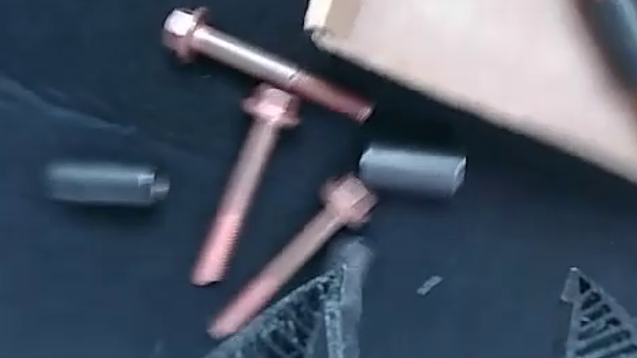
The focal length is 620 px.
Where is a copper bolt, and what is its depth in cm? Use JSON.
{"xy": [271, 104], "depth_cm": 21.9}
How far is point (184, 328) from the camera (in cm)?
24.6
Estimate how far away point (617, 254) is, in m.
0.238
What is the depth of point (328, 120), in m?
0.233
